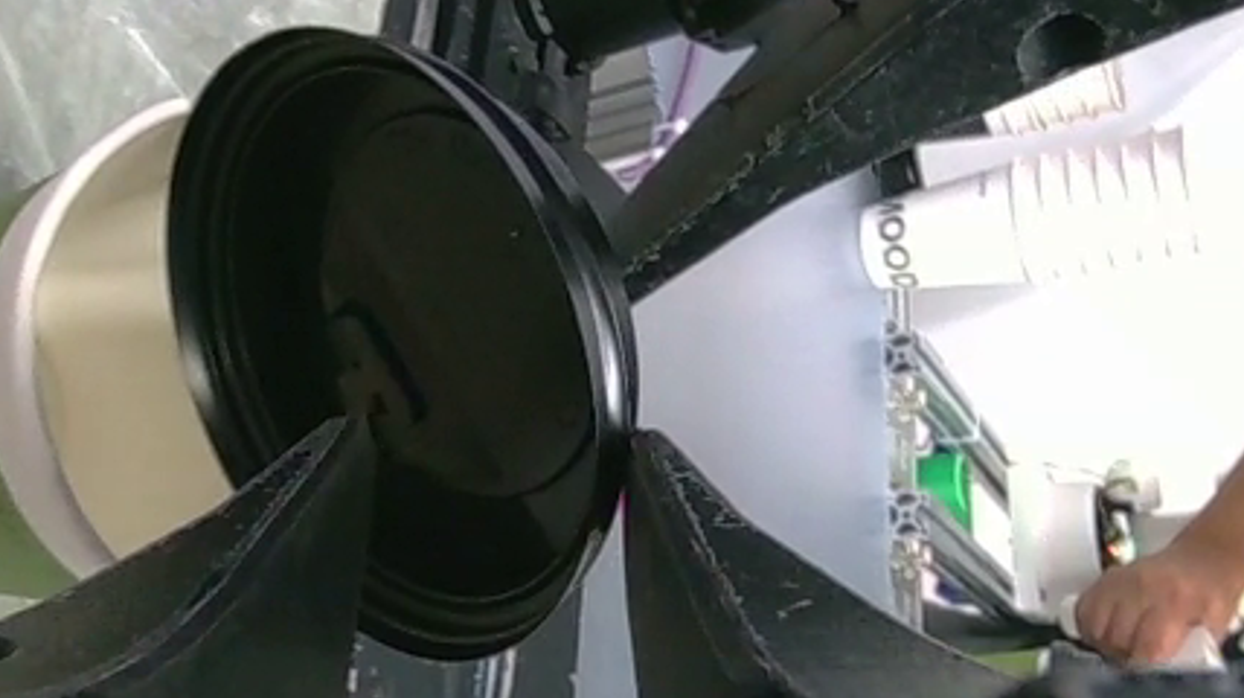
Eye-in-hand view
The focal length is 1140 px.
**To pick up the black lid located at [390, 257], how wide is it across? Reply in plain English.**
Edge to edge, the black lid located at [390, 257] spans 8.4cm.

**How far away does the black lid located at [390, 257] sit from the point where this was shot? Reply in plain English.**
From the viewpoint of this photo, the black lid located at [390, 257] is 16.1cm away.

